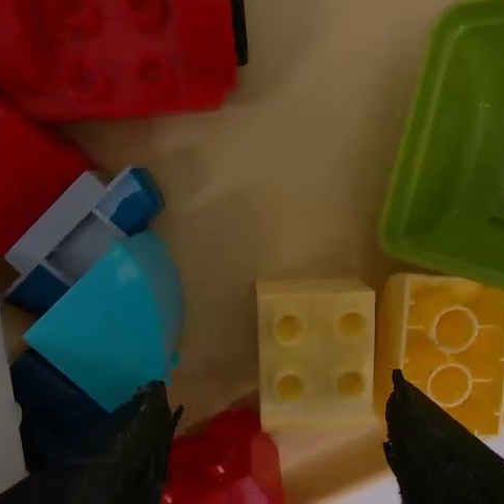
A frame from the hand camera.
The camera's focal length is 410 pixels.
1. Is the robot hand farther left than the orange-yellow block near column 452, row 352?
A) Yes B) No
A
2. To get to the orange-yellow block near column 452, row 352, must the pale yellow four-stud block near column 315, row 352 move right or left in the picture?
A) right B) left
A
